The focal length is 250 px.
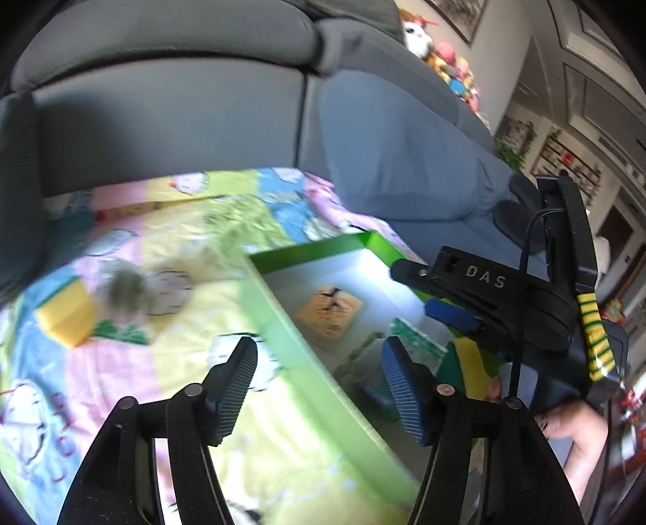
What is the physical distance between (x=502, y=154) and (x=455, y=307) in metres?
1.905

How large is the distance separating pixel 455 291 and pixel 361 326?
18.9 centimetres

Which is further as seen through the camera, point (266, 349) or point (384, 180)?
point (384, 180)

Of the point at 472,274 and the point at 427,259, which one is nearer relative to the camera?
the point at 472,274

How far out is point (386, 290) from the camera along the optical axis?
350 mm

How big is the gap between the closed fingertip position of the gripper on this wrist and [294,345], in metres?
0.060

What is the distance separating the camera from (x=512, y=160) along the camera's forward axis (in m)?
1.301

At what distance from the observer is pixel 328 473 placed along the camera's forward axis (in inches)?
6.43

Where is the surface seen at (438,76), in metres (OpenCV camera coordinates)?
(0.439, -0.741, 0.622)

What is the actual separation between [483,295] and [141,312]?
27.6 cm

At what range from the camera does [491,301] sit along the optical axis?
0.092m

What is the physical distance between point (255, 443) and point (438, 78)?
1081 millimetres

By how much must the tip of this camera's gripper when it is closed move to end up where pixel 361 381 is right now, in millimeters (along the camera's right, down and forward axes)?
(33, 48, 50)

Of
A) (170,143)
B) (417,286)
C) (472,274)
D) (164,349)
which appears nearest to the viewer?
(472,274)

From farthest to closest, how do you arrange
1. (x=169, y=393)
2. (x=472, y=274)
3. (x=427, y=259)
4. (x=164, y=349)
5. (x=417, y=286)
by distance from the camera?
(x=427, y=259)
(x=164, y=349)
(x=169, y=393)
(x=417, y=286)
(x=472, y=274)

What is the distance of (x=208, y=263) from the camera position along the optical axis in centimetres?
31.1

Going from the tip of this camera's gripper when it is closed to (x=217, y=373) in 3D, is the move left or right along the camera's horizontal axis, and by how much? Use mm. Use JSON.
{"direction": "left", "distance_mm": 38}

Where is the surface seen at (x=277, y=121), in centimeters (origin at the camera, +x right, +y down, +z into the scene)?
(-9.7, -34.8, 47.9)

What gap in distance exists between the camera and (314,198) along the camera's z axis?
23.08 inches

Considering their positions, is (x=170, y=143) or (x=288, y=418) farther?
(x=170, y=143)

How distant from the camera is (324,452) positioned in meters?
0.178

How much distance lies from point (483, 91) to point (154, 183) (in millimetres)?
1725

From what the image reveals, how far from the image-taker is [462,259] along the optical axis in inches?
4.27

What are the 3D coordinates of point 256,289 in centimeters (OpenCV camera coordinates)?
(-5.6, 1.2, 21.7)

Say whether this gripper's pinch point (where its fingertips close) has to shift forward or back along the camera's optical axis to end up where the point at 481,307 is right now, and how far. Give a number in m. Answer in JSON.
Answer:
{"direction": "back", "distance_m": 0.022}

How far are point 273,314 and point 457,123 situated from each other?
106.1 cm

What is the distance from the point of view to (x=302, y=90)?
1.538 feet
